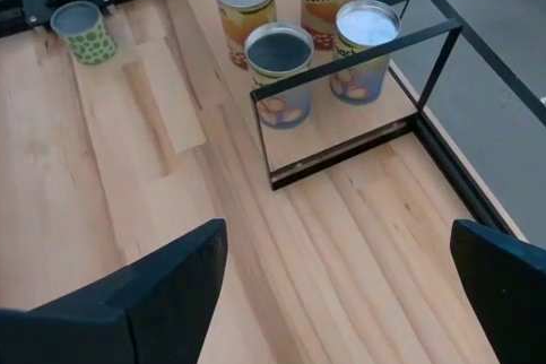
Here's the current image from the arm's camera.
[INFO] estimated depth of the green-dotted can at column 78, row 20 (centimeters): 49.6
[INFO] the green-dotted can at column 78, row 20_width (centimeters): 5.3
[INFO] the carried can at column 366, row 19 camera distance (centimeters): 38.5
